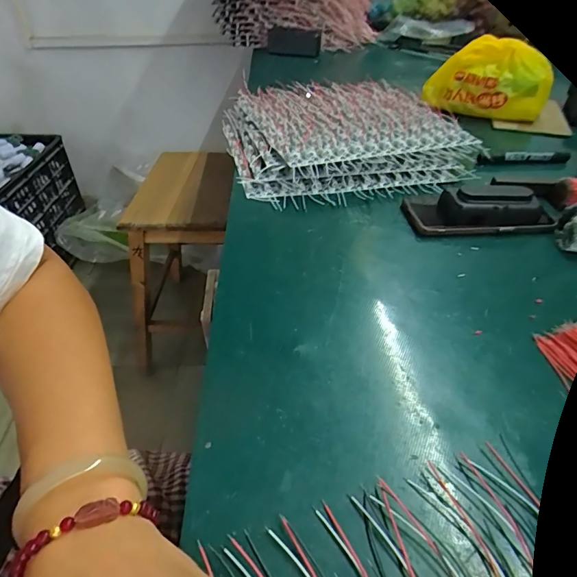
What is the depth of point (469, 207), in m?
0.454
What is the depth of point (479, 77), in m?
0.655
